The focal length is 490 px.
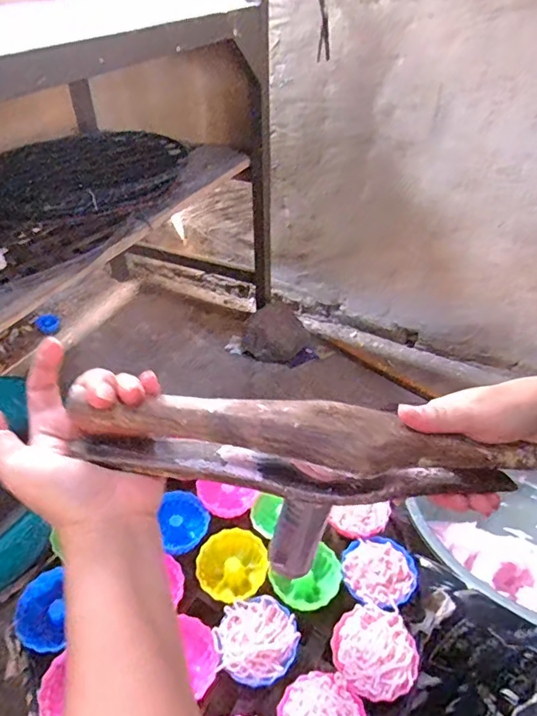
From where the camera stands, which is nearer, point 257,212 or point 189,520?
point 189,520

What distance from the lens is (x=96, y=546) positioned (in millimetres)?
261

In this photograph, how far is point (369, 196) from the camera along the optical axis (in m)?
1.15

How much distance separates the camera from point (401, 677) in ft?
1.18

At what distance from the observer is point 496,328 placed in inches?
45.66

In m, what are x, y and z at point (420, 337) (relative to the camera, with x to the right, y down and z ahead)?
(0.388, -0.054, 1.250)

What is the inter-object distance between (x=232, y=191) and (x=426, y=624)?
1.11 meters

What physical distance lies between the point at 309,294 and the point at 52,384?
108.1cm

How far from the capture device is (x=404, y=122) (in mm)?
997

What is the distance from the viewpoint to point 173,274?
5.033ft

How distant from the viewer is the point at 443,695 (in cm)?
48.9

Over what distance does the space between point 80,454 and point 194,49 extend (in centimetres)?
104.9

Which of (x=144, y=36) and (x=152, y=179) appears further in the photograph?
(x=144, y=36)

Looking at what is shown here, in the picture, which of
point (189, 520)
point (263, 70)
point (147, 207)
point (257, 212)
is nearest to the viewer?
point (189, 520)

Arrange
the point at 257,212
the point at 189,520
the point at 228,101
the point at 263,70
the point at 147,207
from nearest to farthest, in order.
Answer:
the point at 189,520
the point at 147,207
the point at 263,70
the point at 228,101
the point at 257,212

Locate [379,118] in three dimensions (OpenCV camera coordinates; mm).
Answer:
(236, -512, 1021)

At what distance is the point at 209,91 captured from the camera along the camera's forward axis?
3.611 ft

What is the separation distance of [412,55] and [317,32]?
0.19 m

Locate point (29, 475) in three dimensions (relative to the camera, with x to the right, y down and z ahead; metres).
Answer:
(-0.131, 0.064, 0.265)

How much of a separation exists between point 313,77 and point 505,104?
0.38 m

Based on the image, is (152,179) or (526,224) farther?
(526,224)

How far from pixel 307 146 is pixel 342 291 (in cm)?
38.4

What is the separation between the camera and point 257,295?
4.525 feet
